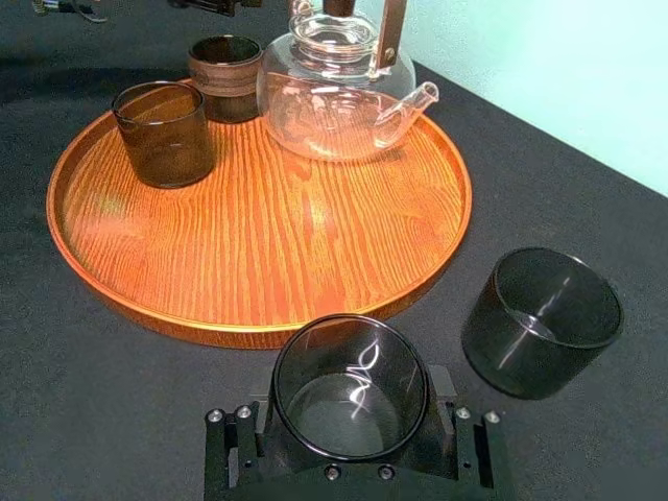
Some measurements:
Prompt: Check whether the distance from the camera to the surface at (275,289) is below 10 cm. (yes/no)
Response: no

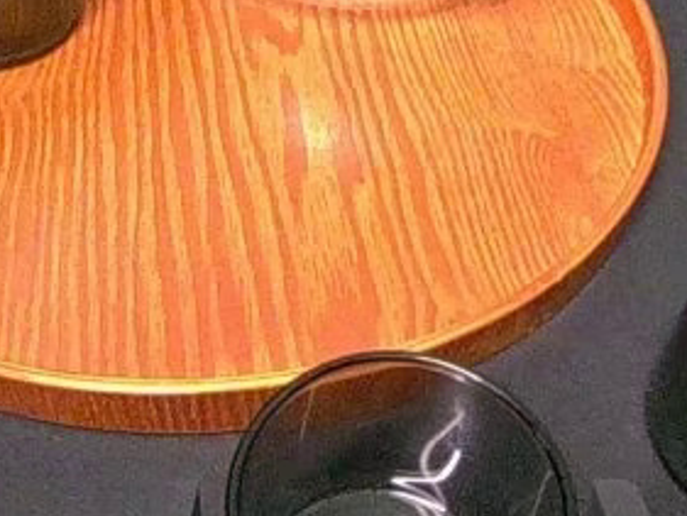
Prompt: Check whether the distance from the camera to the surface at (33,226) is below 10 cm. (yes/no)
Response: no

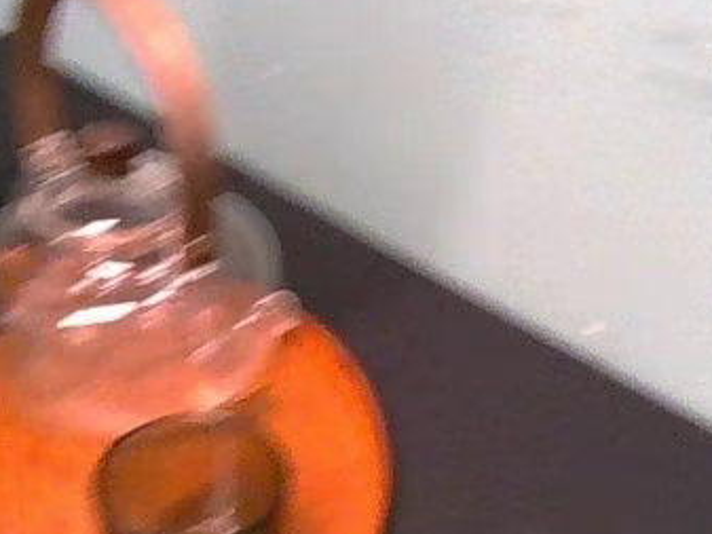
Prompt: Check whether the distance from the camera to the surface at (478,79) is below 20 cm. (yes/no)
Response: no

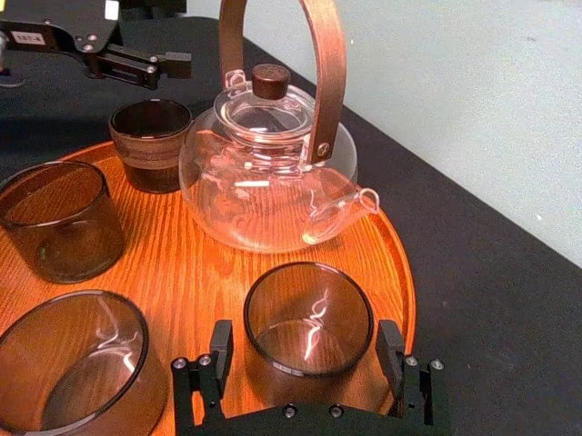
Prompt: Check whether the distance from the camera to the surface at (345,170) is below 30 cm. (yes/no)
Response: yes

